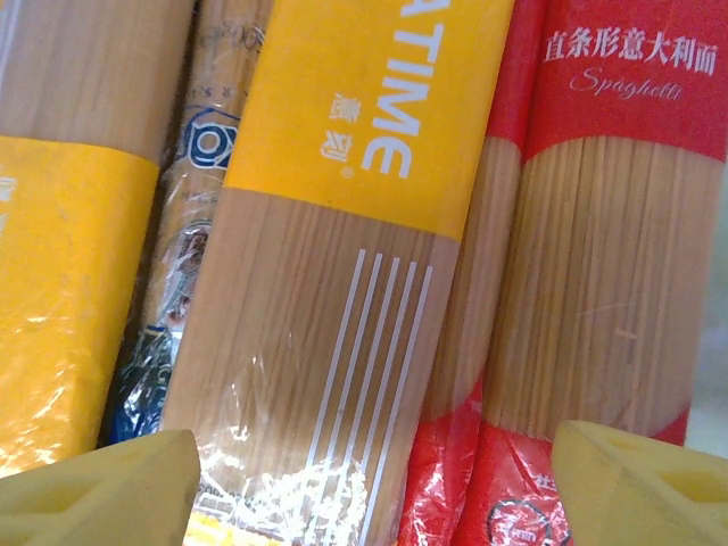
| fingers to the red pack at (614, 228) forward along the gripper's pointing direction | 0.08 m |
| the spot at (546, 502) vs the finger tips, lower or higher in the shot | Lower |
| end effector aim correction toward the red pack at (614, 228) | Right by 0.09 m / up by 0.02 m |
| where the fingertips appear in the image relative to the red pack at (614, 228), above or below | Below |
